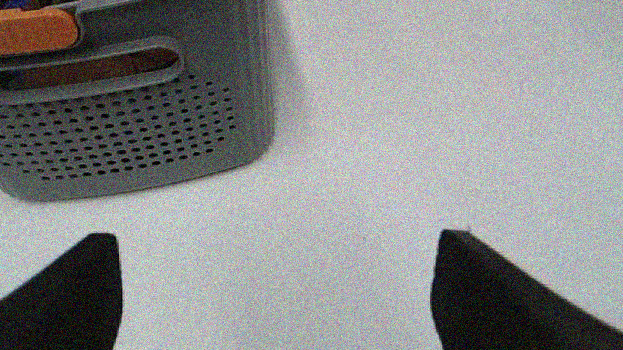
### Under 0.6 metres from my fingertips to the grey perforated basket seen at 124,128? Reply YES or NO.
YES

